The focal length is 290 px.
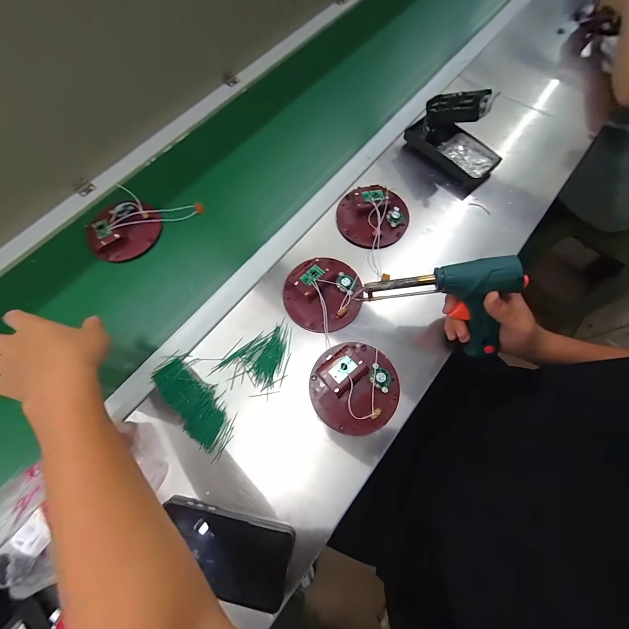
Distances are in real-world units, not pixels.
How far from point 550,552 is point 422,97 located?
915mm

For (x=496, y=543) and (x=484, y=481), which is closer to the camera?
(x=496, y=543)

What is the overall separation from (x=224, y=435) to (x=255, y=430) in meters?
0.156

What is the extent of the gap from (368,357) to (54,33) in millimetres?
701

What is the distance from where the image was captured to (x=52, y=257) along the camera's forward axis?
0.495 meters

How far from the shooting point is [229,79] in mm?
623

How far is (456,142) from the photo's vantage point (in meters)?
0.528

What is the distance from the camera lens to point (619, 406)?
43.6 cm

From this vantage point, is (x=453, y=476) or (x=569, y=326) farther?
(x=569, y=326)

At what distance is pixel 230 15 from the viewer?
1.980 ft

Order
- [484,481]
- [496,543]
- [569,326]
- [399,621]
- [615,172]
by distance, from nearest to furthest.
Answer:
1. [399,621]
2. [496,543]
3. [484,481]
4. [615,172]
5. [569,326]

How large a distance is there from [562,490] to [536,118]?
2.429 feet

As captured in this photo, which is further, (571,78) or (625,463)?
(571,78)

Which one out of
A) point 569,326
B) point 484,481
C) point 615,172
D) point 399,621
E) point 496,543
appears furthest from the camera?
point 569,326

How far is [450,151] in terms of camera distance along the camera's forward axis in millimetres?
527

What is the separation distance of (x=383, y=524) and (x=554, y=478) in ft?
0.964

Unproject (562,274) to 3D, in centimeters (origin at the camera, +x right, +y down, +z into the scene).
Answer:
(93.7, -15.2, 107.9)

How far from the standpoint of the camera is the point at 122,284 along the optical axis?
1.738ft

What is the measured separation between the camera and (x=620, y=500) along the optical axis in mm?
432

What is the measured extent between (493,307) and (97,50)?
2.419 ft

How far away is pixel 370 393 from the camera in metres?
0.392

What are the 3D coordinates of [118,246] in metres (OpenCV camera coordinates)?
(-0.328, -0.114, 0.479)

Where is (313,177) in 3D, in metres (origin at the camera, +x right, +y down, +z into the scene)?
(-0.003, -0.584, 1.218)
